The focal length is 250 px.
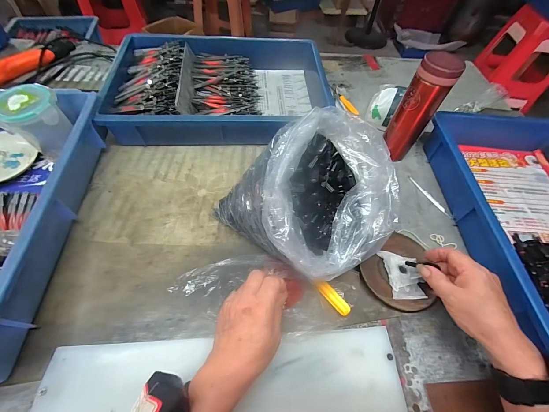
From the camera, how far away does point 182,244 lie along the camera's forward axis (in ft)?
1.26

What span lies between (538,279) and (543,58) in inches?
77.88

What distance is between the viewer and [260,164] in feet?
1.03

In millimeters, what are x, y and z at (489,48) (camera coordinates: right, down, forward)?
(1504, -1100, 1739)

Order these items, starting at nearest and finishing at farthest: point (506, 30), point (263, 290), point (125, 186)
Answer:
point (263, 290) < point (125, 186) < point (506, 30)

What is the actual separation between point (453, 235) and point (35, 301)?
2.025 ft

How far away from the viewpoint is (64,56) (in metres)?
0.60

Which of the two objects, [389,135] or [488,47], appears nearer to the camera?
[389,135]

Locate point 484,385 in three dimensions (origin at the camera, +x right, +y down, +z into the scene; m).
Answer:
(0.253, 0.217, 0.301)

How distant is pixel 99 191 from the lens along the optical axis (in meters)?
0.42

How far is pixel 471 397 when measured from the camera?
29.7 centimetres

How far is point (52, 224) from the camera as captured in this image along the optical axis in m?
0.33

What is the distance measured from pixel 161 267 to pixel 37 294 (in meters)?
0.14

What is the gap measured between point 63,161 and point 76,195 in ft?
0.20

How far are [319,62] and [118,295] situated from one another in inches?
22.63

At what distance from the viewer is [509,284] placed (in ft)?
1.05

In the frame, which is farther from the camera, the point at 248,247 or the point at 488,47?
the point at 488,47

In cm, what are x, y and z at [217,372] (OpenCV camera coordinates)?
(-5.5, 15.8, 23.6)

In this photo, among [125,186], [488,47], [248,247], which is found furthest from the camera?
[488,47]

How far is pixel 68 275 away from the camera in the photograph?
1.113ft

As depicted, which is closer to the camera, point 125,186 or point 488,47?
point 125,186

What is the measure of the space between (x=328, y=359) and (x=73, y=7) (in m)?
2.26

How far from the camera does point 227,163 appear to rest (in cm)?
47.7
